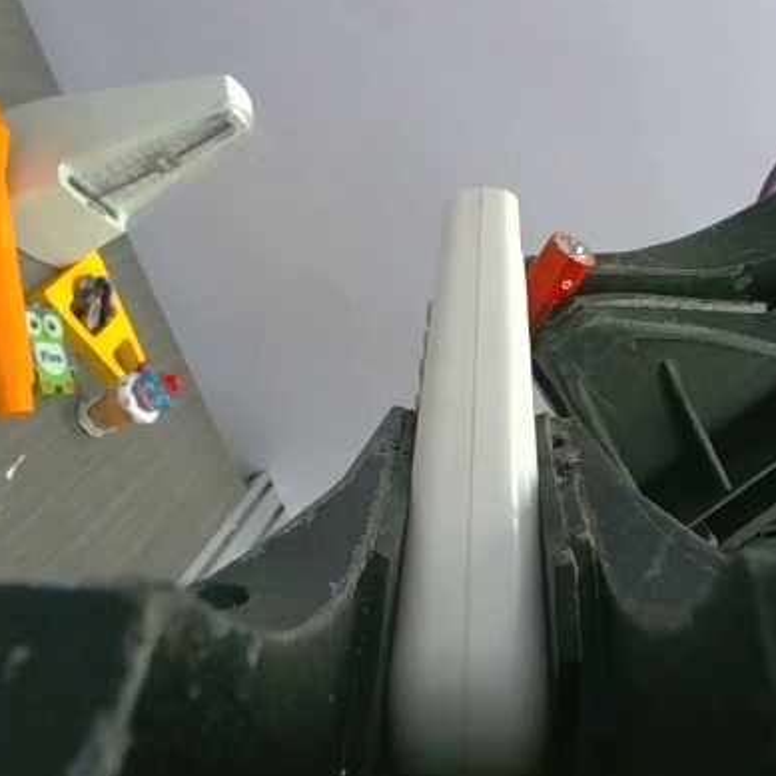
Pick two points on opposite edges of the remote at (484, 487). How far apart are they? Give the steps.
Actual span ≈ 1.6 cm
Endpoints: (411, 487), (537, 487)
Span in pixels = 537 - 411 = 126 px
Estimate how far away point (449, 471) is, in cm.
10.8
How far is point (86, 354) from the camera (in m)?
0.679
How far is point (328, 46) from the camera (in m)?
0.827
